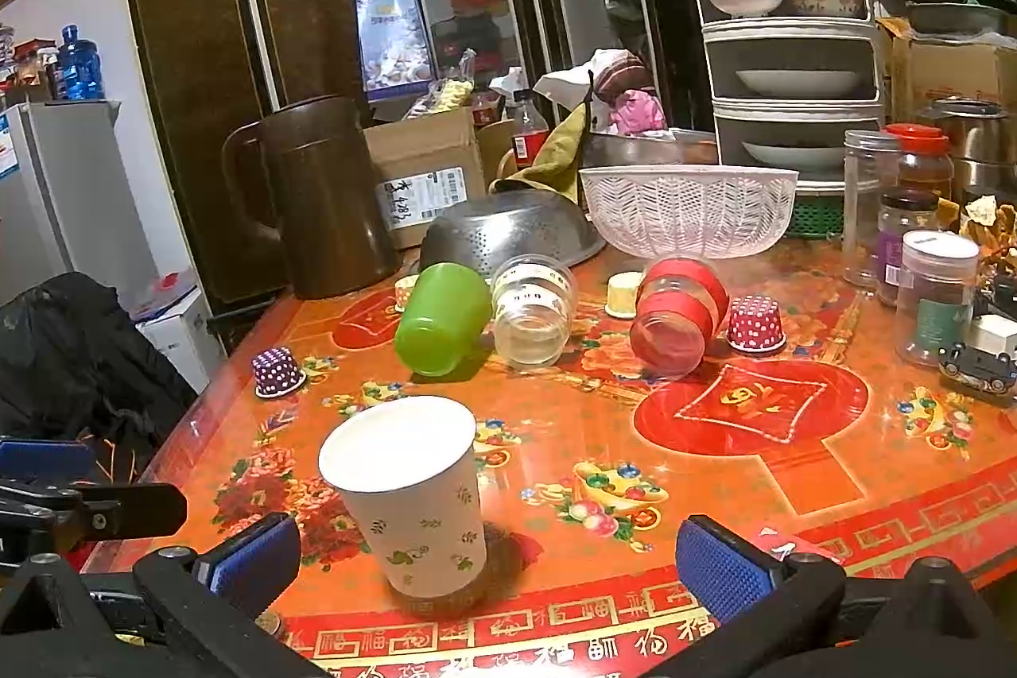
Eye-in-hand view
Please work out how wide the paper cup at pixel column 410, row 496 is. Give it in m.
Close to 0.056 metres.
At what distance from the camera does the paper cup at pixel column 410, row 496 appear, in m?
Its depth is about 0.222 metres.
